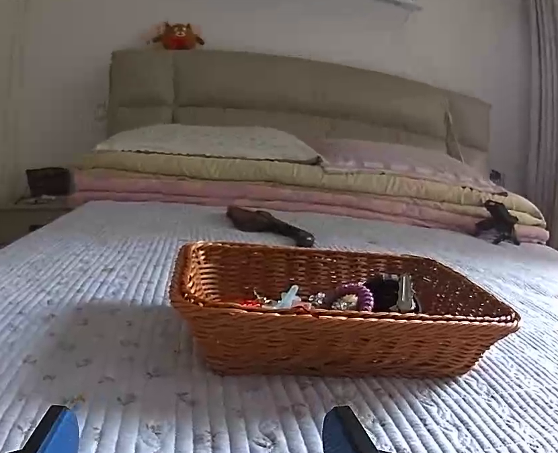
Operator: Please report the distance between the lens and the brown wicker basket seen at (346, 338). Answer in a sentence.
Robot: I'd estimate 27.5cm.
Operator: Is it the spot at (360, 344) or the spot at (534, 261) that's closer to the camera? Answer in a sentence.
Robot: It looks like the spot at (360, 344) is nearer.
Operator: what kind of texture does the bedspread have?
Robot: quilted ridges with a small faint print
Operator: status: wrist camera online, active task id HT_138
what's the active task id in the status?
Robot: the active task id is HT_138.
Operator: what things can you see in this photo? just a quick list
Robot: bed, headboard, pillows, folded quilts, wicker basket with trinkets, plush toy, curtain, dark objects on the bed
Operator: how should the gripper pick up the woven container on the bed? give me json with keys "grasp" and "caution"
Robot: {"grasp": "pinch the rim on one side and lift slowly", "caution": "keep it level so the small items inside don't spill"}
